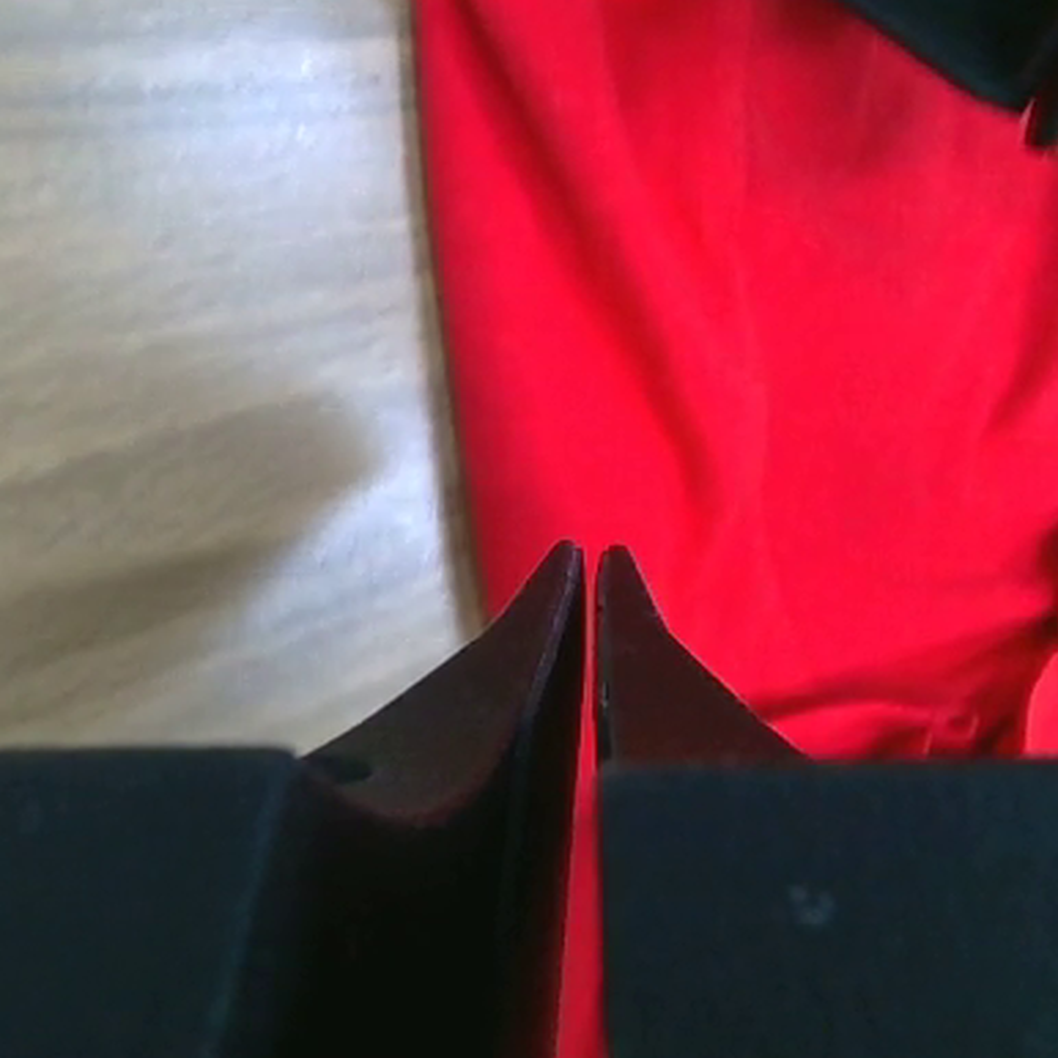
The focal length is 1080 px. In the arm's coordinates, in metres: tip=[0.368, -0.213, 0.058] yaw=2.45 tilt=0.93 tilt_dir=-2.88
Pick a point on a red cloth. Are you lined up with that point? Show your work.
Red cloth: pixel (872, 365)
Where the gripper would land if lowered vertically: (447, 513)
Offset right in the picture ≈ 0.098 m
Offset up in the picture ≈ 0.019 m
Picture right, in the arm's axes = (cos(yaw), sin(yaw)) = (cos(2.45), sin(2.45)) = (-0.770, 0.638)
Picture up, in the arm's axes = (-sin(yaw), cos(yaw)) = (-0.638, -0.770)
Move = offset right × picture right + offset up × picture up = 0.098 × (-0.770, 0.638) + 0.019 × (-0.638, -0.770) = (-0.088, 0.048) m
New position = tip + move = (0.368, -0.213) + (-0.088, 0.048) = (0.280, -0.165) m
Length of the move = √((-0.088)² + 0.048²) = 0.100 m
Lined up (within 0.02 m)? 0.100 ≥ 0.02, so no
